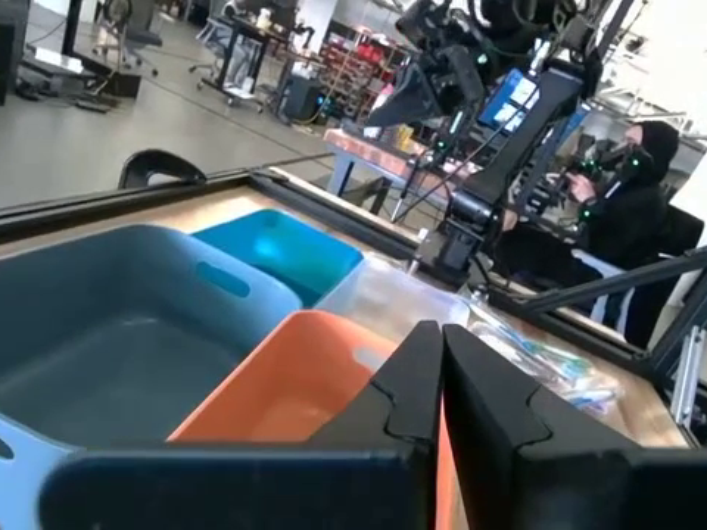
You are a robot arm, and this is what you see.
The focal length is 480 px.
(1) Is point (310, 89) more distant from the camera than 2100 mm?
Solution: Yep.
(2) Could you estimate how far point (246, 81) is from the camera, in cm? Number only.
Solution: 518.1
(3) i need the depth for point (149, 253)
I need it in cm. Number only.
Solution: 38.2
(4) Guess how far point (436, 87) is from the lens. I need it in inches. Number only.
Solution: 19.2
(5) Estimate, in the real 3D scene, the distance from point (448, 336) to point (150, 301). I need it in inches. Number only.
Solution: 13.7
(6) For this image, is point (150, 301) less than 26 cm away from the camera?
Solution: Nope.
